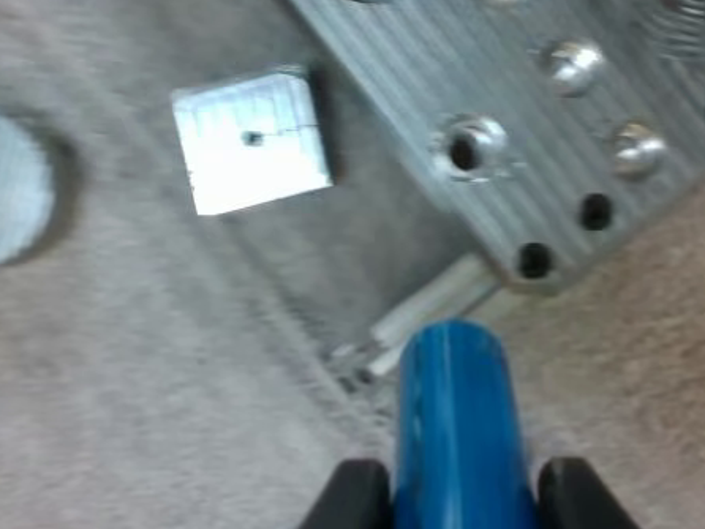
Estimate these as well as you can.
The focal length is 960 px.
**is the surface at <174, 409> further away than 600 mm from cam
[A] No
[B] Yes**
A

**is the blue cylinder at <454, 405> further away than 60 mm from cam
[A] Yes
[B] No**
A

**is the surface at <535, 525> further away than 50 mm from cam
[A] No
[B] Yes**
B

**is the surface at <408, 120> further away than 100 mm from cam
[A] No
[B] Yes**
B

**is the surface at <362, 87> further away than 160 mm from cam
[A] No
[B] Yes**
B

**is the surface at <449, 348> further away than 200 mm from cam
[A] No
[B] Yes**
A

